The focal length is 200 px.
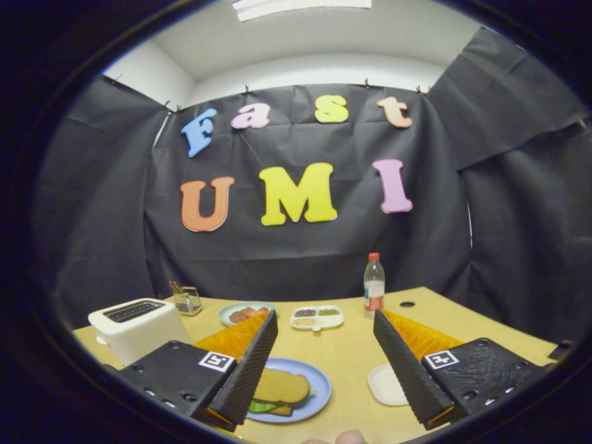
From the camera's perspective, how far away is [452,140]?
72.9 centimetres

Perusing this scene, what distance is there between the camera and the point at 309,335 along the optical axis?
45.3 cm

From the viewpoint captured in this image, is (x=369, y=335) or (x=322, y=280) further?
(x=322, y=280)

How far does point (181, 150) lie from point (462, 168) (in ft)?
5.29

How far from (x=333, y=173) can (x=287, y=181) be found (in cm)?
22.6

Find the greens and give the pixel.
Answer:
(261, 406)

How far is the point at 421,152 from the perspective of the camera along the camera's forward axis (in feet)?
2.69

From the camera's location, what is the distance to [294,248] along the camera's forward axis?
2.941ft

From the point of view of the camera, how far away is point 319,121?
94.2 centimetres

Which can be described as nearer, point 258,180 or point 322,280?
point 322,280

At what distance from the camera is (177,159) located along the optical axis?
3.252 feet

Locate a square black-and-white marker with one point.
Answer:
(217,361)

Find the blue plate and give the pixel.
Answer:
(318, 394)

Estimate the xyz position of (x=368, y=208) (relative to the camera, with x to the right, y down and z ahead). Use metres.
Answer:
(0.330, -0.075, 0.869)

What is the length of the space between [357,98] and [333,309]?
1255 mm

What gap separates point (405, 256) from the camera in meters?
0.84

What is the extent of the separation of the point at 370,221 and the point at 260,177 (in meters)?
0.58

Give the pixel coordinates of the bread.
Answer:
[281,387]

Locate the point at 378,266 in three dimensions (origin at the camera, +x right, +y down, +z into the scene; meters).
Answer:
(0.228, 0.145, 0.511)

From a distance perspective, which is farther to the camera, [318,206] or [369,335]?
[318,206]

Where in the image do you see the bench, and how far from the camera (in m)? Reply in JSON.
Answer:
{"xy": [344, 351], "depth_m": 0.351}

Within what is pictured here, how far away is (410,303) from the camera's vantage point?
1.801ft
